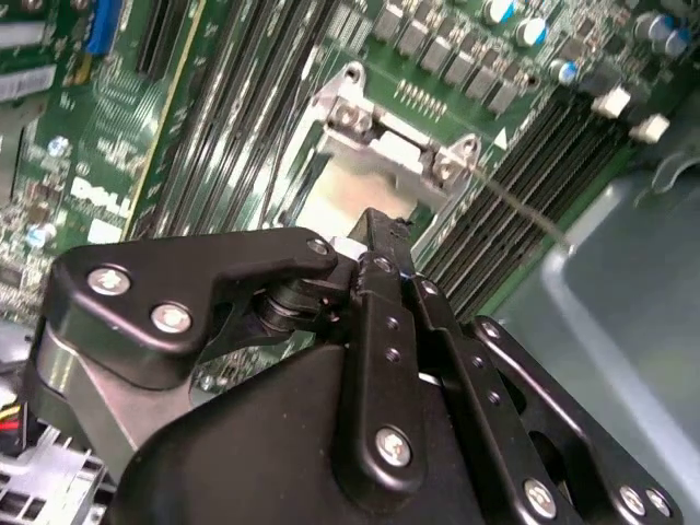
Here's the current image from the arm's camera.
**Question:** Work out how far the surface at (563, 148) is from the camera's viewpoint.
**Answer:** 177 mm

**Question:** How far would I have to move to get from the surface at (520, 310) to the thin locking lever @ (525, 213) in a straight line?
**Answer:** 47 mm

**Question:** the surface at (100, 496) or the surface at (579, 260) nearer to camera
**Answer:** the surface at (579, 260)

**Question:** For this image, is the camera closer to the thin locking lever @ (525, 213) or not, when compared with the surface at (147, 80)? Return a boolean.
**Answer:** false

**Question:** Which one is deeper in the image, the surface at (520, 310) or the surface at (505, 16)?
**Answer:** the surface at (520, 310)

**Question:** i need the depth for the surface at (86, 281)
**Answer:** 67 mm

